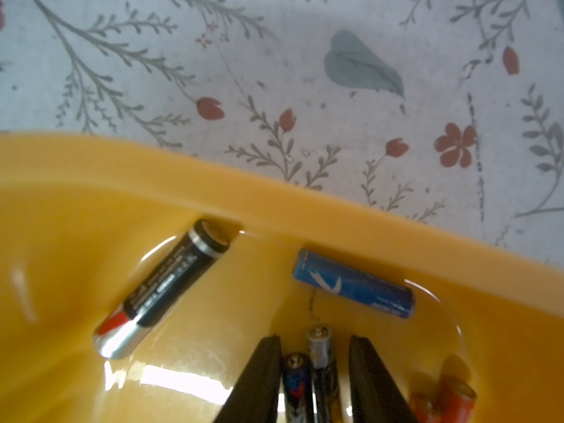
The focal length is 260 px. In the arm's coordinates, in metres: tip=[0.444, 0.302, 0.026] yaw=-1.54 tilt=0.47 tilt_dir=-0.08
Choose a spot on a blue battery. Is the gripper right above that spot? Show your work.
Blue battery: at (323, 273)
Going straight down, the gripper lands at: (315, 354)
Offset right in the image ≈ 0.003 m
Offset up in the image ≈ 0.028 m
Image right, in the arm's axes = (cos(yaw), sin(yaw)) = (cos(-1.54), sin(-1.54)) = (0.031, -1.000)
Image up, in the arm's axes = (-sin(yaw), cos(yaw)) = (1.000, 0.031)
Move = offset right × image right + offset up × image up = 0.003 × (0.031, -1.000) + 0.028 × (1.000, 0.031) = (0.028, -0.002) m
Target = tip + move = (0.444, 0.302) + (0.028, -0.002) = (0.472, 0.300) m
Distance to move = √(0.028² + (-0.002)²) = 0.028 m
Lined up (within 0.02 m)? 0.028 ≥ 0.02, so no
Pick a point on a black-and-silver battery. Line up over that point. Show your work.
Black-and-silver battery: at (119, 334)
Going straight down, the gripper lands at: (315, 354)
Offset right in the image ≈ -0.062 m
Offset up in the image ≈ 0.012 m
Image right, in the arm's axes = (cos(yaw), sin(yaw)) = (cos(-1.54), sin(-1.54)) = (0.031, -1.000)
Image up, in the arm's axes = (-sin(yaw), cos(yaw)) = (1.000, 0.031)
Move = offset right × image right + offset up × image up = -0.062 × (0.031, -1.000) + 0.012 × (1.000, 0.031) = (0.010, 0.062) m
Target = tip + move = (0.444, 0.302) + (0.010, 0.062) = (0.454, 0.364) m
Distance to move = √(0.010² + 0.062²) = 0.063 m
Already lined up (within 0.02 m)? 0.063 ≥ 0.02, so no
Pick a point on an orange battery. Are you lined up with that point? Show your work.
Orange battery: at (457, 396)
Going straight down, the gripper lands at: (315, 354)
Offset right in the image ≈ 0.054 m
Offset up in the image ≈ -0.016 m
Image right, in the arm's axes = (cos(yaw), sin(yaw)) = (cos(-1.54), sin(-1.54)) = (0.031, -1.000)
Image up, in the arm's axes = (-sin(yaw), cos(yaw)) = (1.000, 0.031)
Move = offset right × image right + offset up × image up = 0.054 × (0.031, -1.000) + (-0.016) × (1.000, 0.031) = (-0.014, -0.054) m
Target = tip + move = (0.444, 0.302) + (-0.014, -0.054) = (0.430, 0.248) m
Distance to move = √((-0.014)² + (-0.054)²) = 0.056 m
Lined up (within 0.02 m)? 0.056 ≥ 0.02, so no
